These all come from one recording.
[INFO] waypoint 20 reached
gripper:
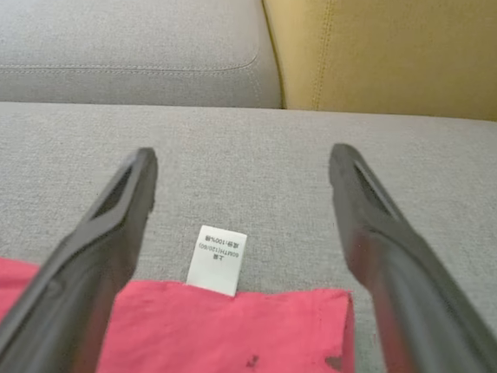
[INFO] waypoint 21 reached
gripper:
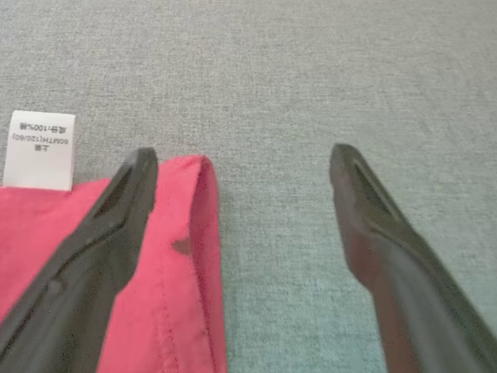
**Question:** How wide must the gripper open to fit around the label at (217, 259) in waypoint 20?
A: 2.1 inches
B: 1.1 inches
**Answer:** B

